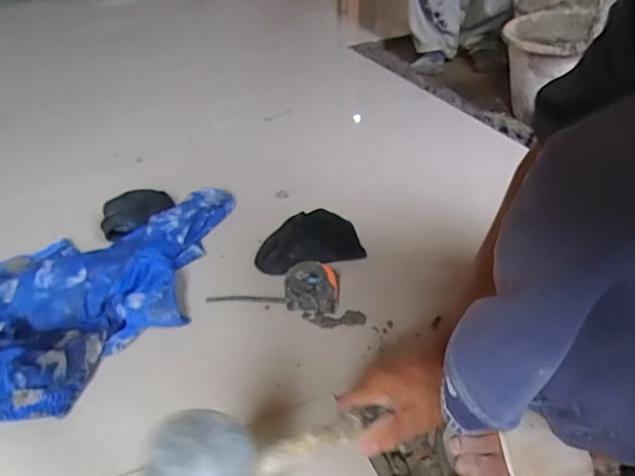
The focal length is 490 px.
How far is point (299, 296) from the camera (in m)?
0.63
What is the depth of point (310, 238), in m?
0.70
